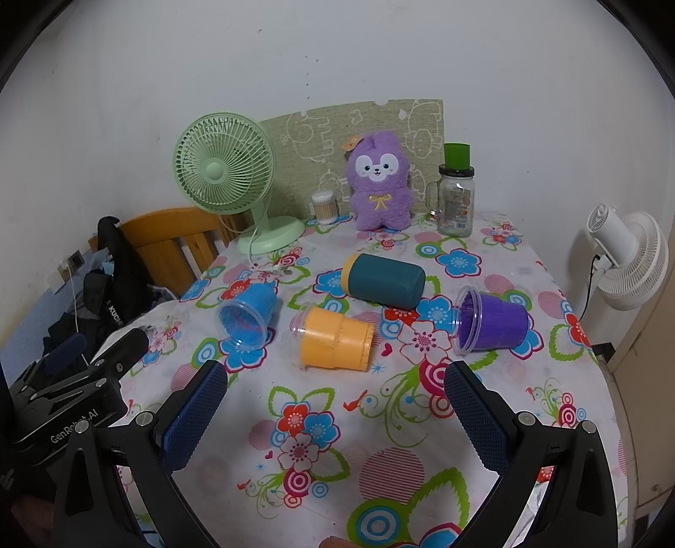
Pixel <376, 301> — depth?
0.360 meters
What's the depth of pixel <320, 210> in this frame?
0.611 meters
Is pixel <548, 302> out past 0.2 meters from the camera? (Y/N)
Y
From the camera's viewpoint, is pixel <216, 220> closer in than pixel <525, 210>? (Y/N)
N
Determine whether pixel <138, 178> is positioned at a distance of less than 0.3 meters from the camera. (Y/N)
N
distance from camera to pixel <329, 178>?
0.607 meters
Pixel <320, 210> to pixel <376, 301>, how far?
0.339 meters
